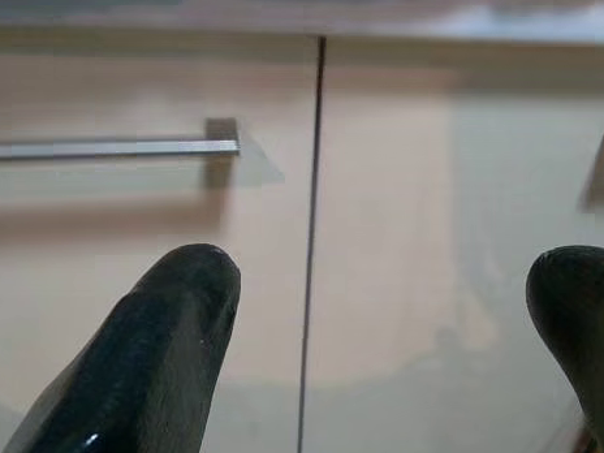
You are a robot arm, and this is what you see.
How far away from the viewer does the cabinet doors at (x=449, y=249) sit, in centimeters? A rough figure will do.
Depth: 37 cm.
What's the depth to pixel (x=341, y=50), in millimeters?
Pixel (x=341, y=50) sits about 271 mm away.
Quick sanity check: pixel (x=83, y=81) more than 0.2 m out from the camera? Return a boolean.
True
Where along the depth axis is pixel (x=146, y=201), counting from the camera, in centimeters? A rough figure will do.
Approximately 30 cm.
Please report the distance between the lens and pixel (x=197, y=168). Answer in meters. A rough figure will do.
The depth is 0.29 m.
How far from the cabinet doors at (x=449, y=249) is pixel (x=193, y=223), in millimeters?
About 176 mm apart.
